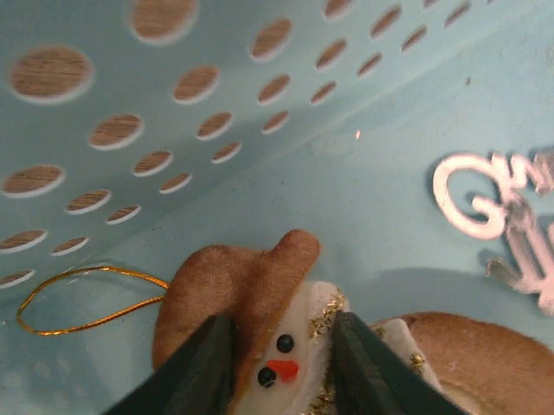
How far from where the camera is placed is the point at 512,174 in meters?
0.11

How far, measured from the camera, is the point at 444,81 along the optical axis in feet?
0.37

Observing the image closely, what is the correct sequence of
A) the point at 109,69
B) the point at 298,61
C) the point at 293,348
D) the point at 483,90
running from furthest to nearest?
the point at 483,90
the point at 293,348
the point at 298,61
the point at 109,69

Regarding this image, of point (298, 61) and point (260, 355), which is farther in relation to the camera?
point (260, 355)

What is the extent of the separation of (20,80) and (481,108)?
0.403 feet

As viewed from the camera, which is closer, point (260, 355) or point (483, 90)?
point (260, 355)

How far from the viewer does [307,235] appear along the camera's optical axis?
10.1cm

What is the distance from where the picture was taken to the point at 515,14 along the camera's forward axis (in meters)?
0.11

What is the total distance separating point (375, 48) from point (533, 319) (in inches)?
3.66

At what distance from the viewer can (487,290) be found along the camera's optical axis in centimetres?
10.4

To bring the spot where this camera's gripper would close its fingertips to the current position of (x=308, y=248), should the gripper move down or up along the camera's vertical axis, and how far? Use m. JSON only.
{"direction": "up", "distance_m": 0.024}

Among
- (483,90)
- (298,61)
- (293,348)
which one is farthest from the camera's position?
(483,90)

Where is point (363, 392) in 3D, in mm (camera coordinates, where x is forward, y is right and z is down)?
(67, 16, 36)

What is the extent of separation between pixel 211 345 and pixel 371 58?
0.08 m

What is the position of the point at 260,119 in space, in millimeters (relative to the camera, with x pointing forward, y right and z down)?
(81, -5, -22)

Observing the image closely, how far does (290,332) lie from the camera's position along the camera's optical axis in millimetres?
92

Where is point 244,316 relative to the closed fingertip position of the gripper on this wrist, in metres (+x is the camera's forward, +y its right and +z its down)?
(-0.003, -0.010, -0.006)

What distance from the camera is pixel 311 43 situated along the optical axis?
0.213 ft

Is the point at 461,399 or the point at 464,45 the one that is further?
the point at 464,45

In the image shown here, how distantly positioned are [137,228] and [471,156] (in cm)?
10.6

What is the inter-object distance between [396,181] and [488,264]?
0.125 feet

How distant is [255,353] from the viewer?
9.1 cm

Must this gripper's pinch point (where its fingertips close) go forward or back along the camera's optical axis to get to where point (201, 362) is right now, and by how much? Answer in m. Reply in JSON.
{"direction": "back", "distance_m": 0.027}

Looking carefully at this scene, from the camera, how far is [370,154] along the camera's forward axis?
0.357 feet

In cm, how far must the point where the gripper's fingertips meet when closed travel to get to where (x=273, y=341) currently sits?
0.4

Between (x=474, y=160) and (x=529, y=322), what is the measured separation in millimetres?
53

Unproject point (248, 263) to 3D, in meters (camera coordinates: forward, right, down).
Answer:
(0.097, -0.009, 0.015)
